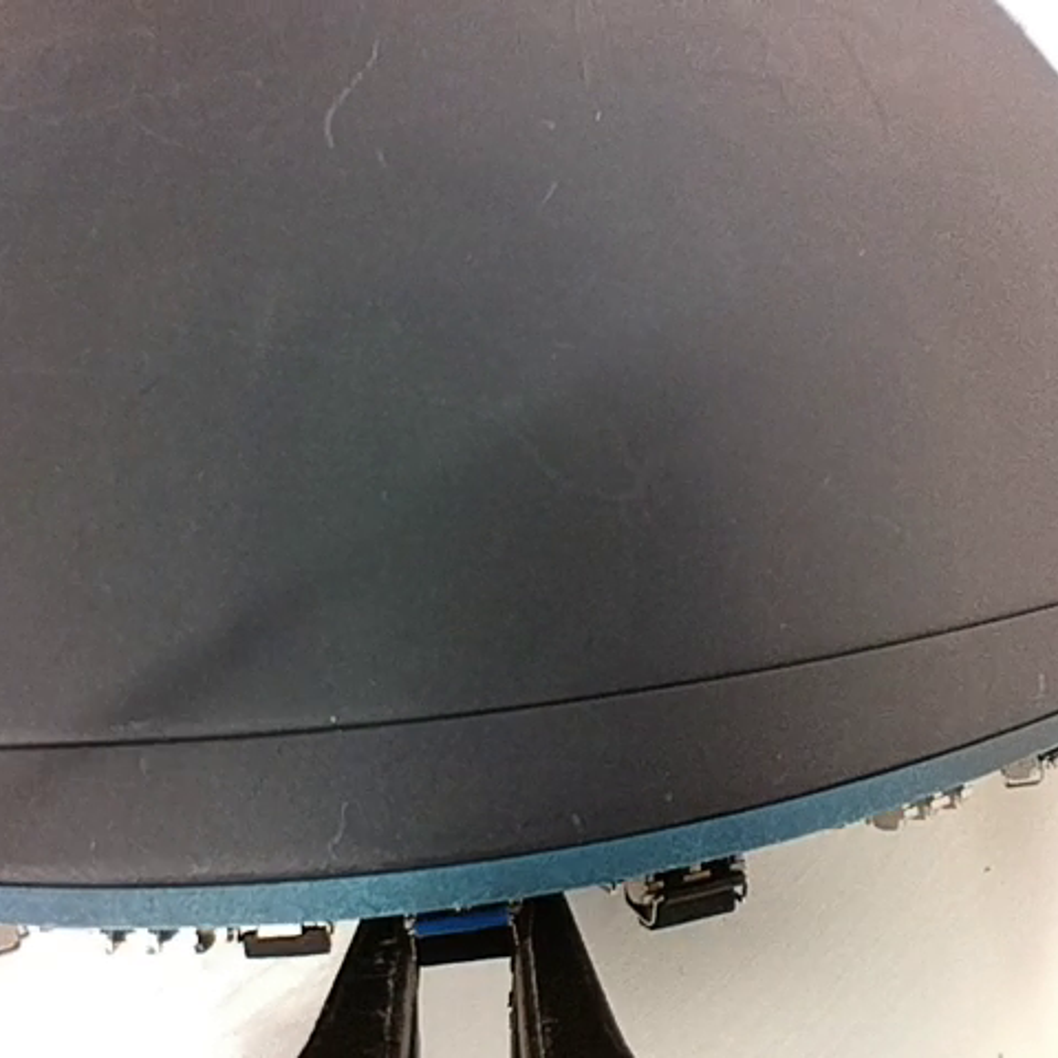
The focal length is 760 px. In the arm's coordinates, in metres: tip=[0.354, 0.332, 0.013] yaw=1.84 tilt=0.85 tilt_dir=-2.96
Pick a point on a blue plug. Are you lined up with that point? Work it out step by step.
Blue plug: at (459, 924)
Going straight down, the gripper lands at: (460, 916)
Error right in the image ≈ -0.001 m
Error up in the image ≈ 0.000 m
Image right, in the arm's axes = (cos(yaw), sin(yaw)) = (cos(1.84), sin(1.84)) = (-0.266, 0.964)
Image up, in the arm's axes = (-sin(yaw), cos(yaw)) = (-0.964, -0.266)
Move = error right × image right + error up × image up = -0.001 × (-0.266, 0.964) + 0.000 × (-0.964, -0.266) = (0.000, -0.001) m
New position = tip + move = (0.354, 0.332) + (0.000, -0.001) = (0.354, 0.331) m
Length of the move = √(0.000² + (-0.001)²) = 0.001 m
Lined up (within 0.02 m)? 0.001 < 0.02, so yes
